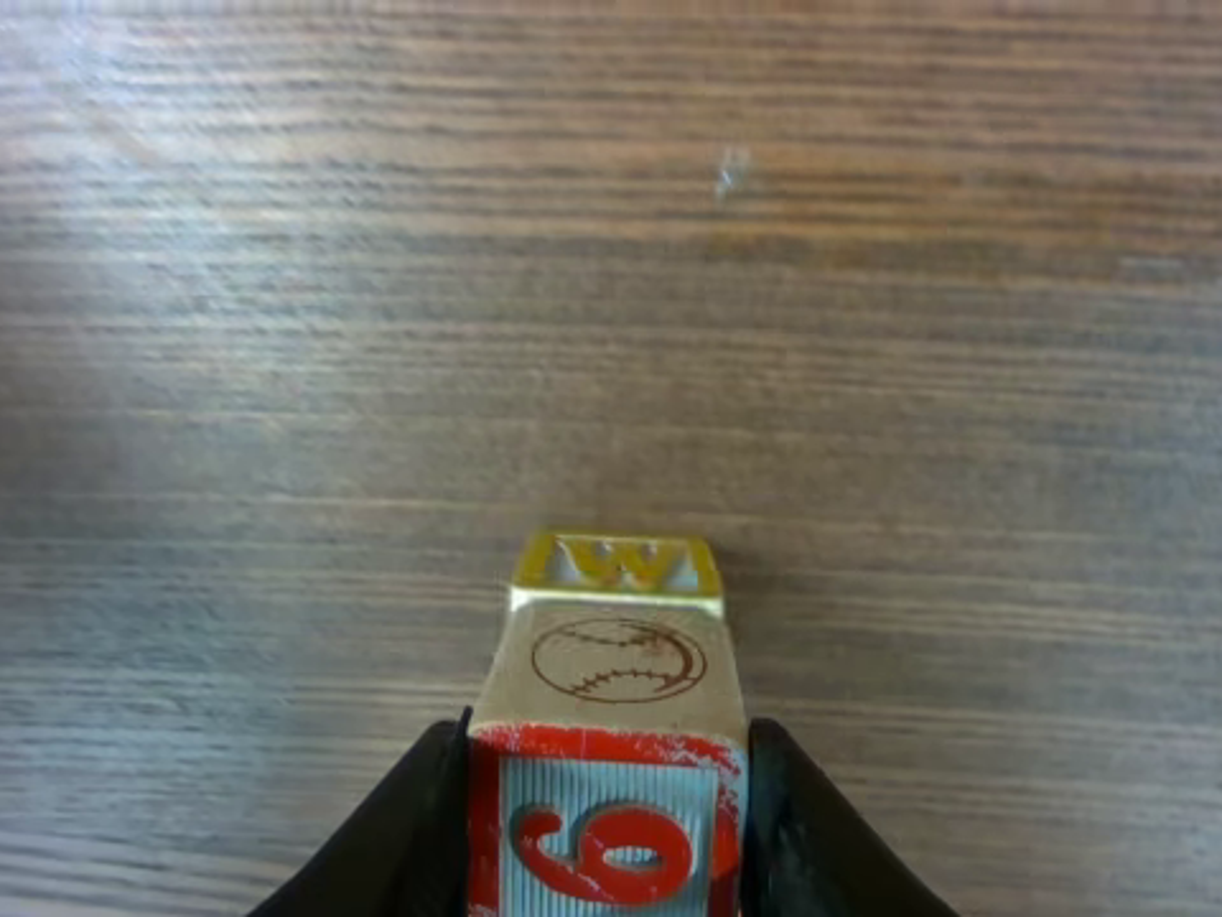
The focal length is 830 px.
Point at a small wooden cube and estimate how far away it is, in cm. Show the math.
Location: (607, 724)
Opposite edges: (472, 724), (747, 724)
Span in pixels = 747 - 472 = 275 px
Physical span ≈ 2.9 cm
Distance = focal length * physical span / span in pixels = 830 * 2.9 / 275 = 8.8 cm
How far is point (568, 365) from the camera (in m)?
0.139
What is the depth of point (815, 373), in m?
0.137
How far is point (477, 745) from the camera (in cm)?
8.6
